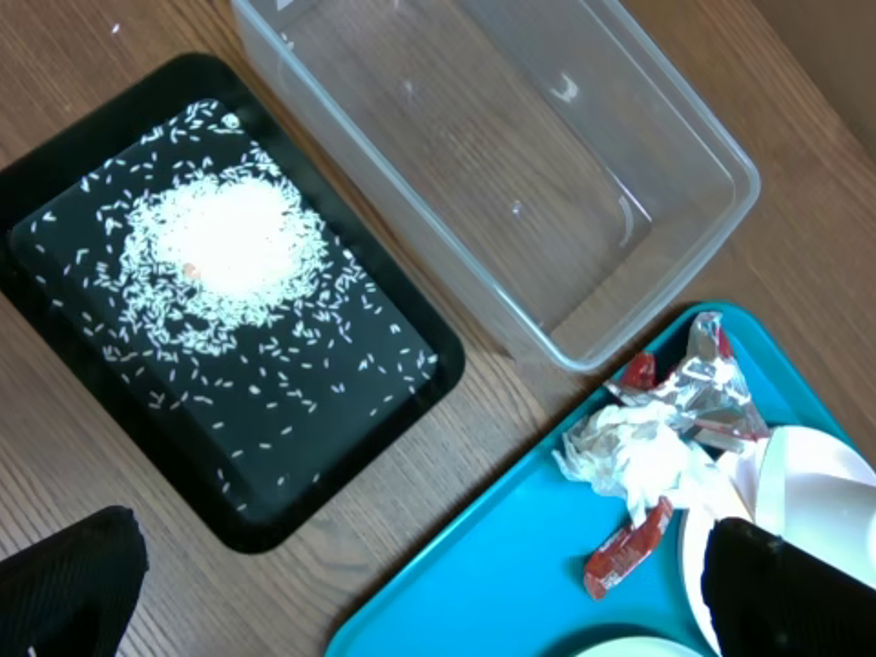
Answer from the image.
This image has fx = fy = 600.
Give the vector from the gripper fingertips to the red sachet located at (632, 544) in mm, in the camera frame with x right, y down, z forward. Answer: 144, 115, 313
